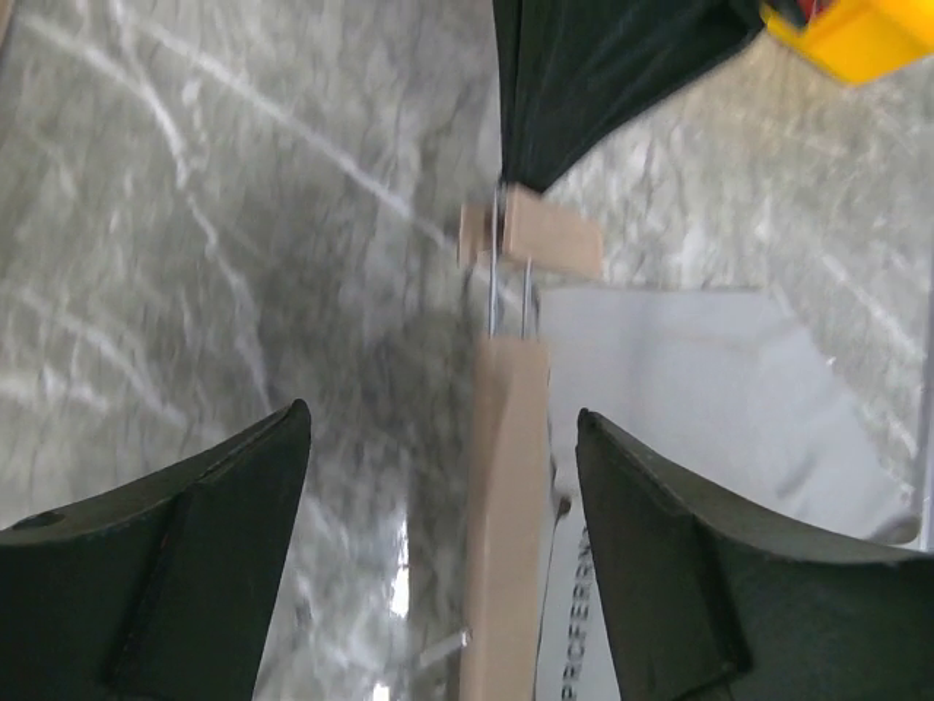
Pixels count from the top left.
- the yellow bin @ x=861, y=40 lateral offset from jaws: Right: 19.3 cm.
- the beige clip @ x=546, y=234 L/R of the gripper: Right.
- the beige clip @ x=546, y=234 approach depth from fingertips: 6.6 cm.
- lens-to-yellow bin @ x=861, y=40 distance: 27.1 cm.
